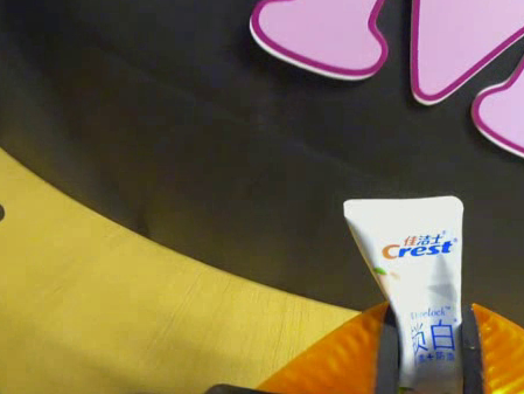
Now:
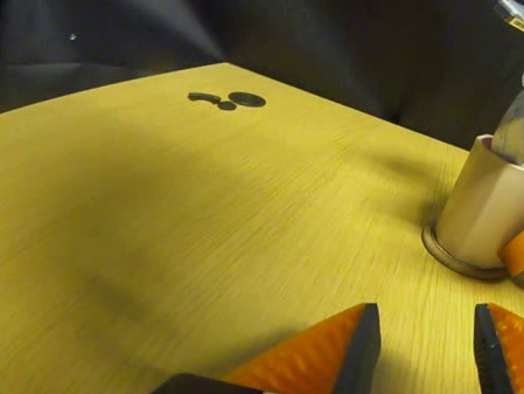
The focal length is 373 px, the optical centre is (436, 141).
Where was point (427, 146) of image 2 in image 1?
[163, 277]
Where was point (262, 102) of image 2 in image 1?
[1, 215]
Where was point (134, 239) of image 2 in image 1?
out of view
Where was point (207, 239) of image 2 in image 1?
out of view
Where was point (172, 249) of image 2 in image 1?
out of view
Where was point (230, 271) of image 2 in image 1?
out of view
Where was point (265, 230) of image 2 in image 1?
out of view
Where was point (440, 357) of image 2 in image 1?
out of view
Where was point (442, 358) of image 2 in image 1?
out of view
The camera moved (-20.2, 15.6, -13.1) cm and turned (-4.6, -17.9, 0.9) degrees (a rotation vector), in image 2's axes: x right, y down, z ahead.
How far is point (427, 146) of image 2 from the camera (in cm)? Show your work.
Match in image 1: (163, 277)
Lens distortion: too large to triangulate
Depth by eye ≈ 57.2 cm
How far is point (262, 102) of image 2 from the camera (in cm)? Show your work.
Match in image 1: (1, 215)
Lens distortion: too large to triangulate
Depth by eye ≈ 48.7 cm
